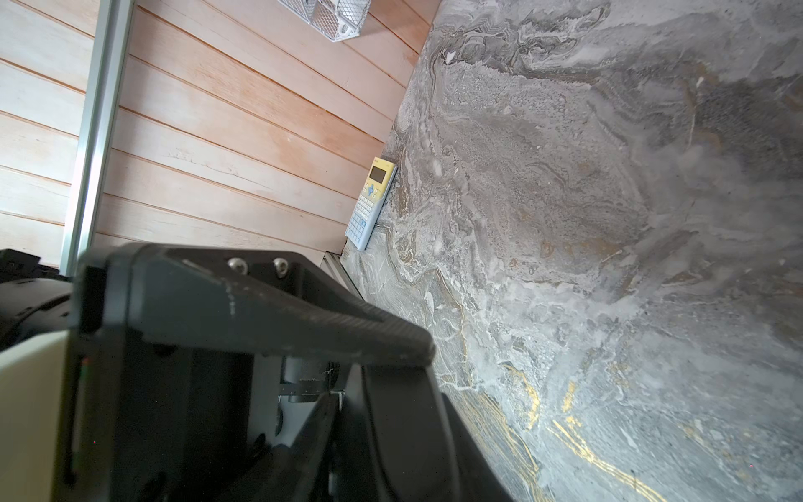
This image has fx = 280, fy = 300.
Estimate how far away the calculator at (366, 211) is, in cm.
49.7
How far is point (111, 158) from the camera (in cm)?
46.1
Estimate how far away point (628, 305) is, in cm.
20.2
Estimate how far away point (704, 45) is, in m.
0.196
